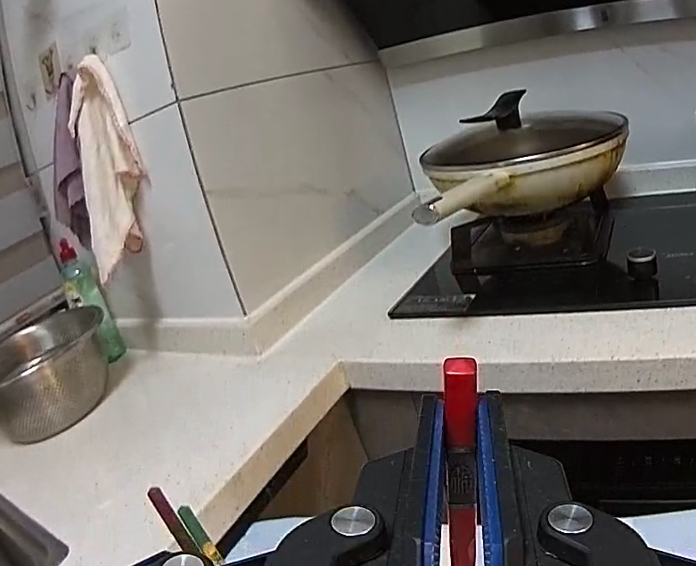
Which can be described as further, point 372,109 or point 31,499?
point 372,109

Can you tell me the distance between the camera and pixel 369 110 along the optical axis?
1.05 meters

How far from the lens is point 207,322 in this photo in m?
0.79

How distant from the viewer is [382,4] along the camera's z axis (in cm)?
92.3

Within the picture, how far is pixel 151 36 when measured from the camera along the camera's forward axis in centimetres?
63.8

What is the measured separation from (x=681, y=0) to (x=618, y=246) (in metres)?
0.45

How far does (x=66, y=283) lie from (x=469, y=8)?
851mm

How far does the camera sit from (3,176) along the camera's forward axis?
34.22 inches

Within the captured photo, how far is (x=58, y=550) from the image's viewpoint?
460mm

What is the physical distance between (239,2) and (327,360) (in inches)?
20.95

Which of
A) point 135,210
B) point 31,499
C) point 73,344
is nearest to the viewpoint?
point 31,499

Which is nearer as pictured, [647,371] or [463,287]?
[647,371]

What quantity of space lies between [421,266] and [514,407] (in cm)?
36.0

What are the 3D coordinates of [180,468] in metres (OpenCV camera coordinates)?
(-0.185, 0.193, 0.550)

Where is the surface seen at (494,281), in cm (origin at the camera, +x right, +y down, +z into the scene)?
(20.1, -0.2, 74.7)

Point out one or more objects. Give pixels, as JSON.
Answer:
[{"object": "red chopstick", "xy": [460, 534]}]

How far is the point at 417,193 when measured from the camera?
3.890ft

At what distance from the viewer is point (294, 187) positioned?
0.85 m
